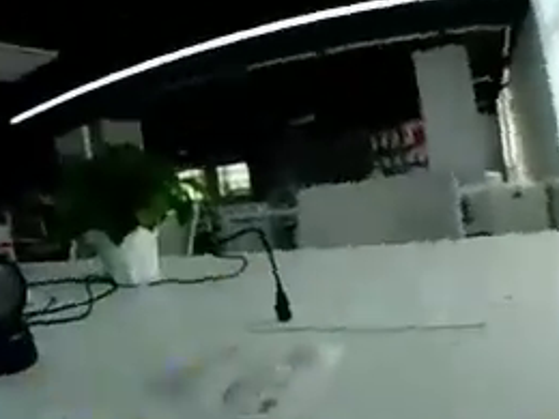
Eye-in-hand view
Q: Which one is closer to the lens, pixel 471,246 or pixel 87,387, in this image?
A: pixel 87,387
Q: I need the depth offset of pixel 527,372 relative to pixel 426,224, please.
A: approximately -0.771 m
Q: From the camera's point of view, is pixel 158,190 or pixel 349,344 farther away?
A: pixel 158,190
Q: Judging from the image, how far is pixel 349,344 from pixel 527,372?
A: approximately 0.182 m
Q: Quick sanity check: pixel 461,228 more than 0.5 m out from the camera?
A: yes
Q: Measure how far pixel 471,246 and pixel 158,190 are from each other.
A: approximately 0.650 m
